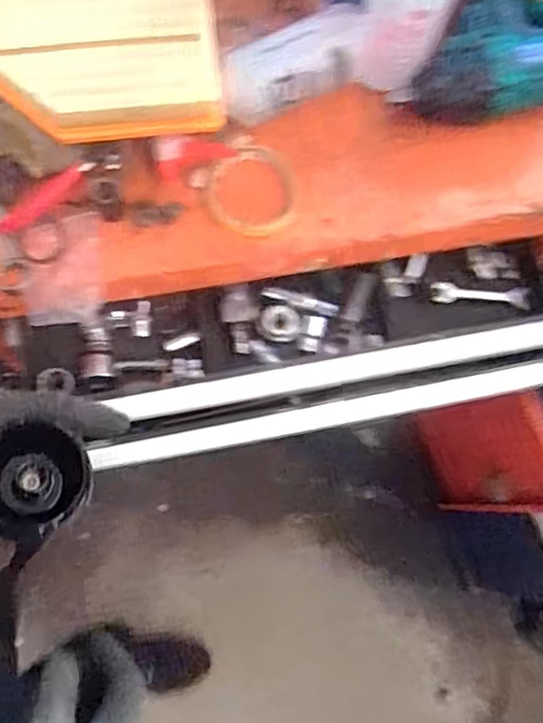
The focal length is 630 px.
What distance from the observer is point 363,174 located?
61.1cm

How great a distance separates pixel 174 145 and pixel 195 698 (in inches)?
55.09

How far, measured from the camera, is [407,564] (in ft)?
4.810

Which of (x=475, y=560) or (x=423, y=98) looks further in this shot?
(x=475, y=560)

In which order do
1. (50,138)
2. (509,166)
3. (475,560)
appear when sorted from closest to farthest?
(50,138)
(509,166)
(475,560)

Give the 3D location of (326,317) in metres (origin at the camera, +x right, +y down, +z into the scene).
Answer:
(0.058, -0.050, 0.700)

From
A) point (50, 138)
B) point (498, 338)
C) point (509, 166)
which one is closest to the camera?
point (50, 138)

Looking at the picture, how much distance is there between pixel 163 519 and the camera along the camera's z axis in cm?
150.7

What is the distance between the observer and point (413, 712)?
1465 millimetres

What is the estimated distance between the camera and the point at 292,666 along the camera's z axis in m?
1.536

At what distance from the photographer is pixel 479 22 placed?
595mm

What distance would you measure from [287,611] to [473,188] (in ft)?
3.961

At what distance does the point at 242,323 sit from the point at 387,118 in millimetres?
256

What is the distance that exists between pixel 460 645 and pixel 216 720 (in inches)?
24.09

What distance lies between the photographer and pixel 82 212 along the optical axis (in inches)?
22.89

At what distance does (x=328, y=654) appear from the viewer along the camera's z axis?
1.517 metres

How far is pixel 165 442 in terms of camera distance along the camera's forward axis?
68.4 centimetres

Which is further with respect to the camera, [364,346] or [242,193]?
[364,346]

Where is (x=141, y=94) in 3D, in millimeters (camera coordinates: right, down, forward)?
(-112, -229, 517)

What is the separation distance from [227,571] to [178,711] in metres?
0.368

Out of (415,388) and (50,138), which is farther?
(415,388)

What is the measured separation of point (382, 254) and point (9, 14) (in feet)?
1.341

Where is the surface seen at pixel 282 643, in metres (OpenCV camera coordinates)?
(0.021, 0.673, 1.534)
